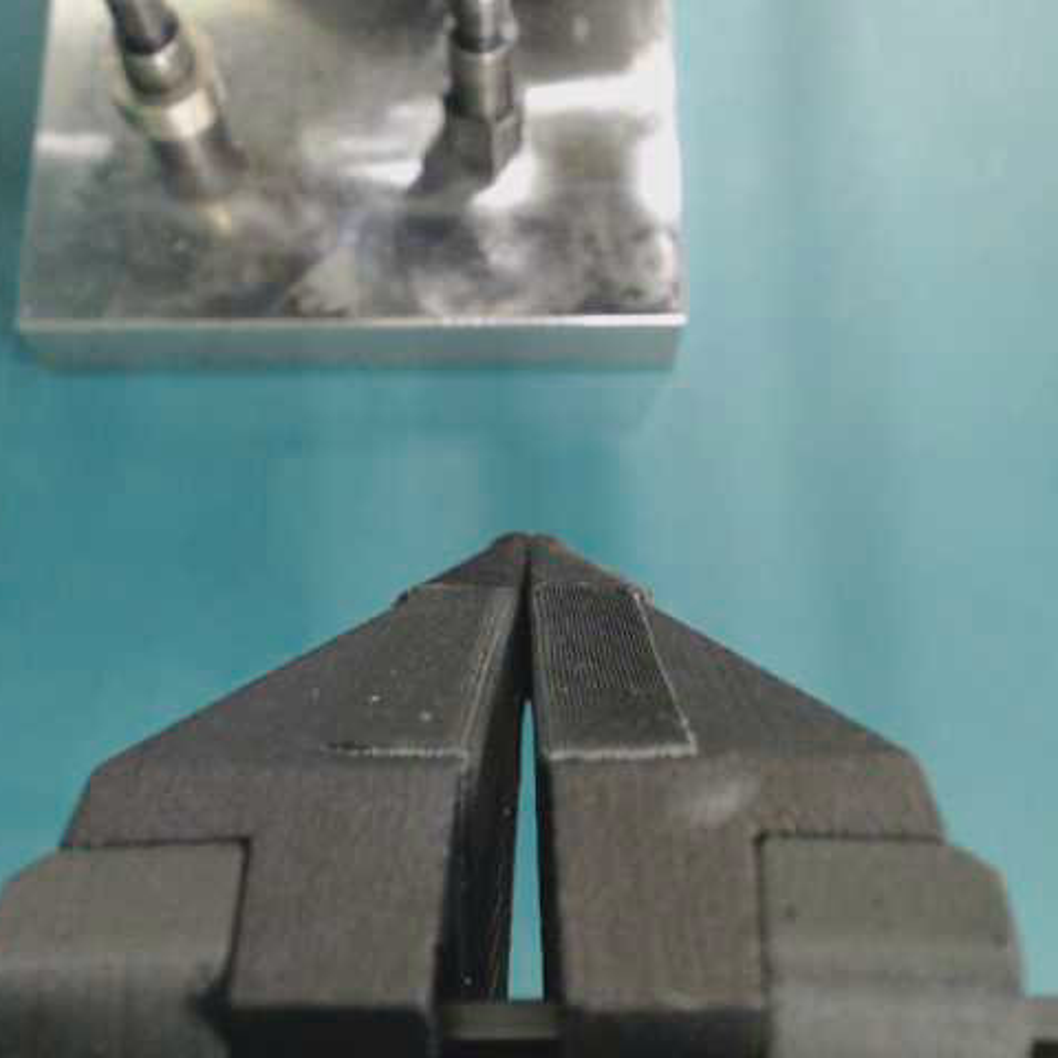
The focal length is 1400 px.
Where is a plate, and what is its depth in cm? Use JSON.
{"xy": [353, 285], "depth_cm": 31.1}
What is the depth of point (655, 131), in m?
0.324
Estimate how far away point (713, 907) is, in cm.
7.5
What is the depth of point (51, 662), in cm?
30.6
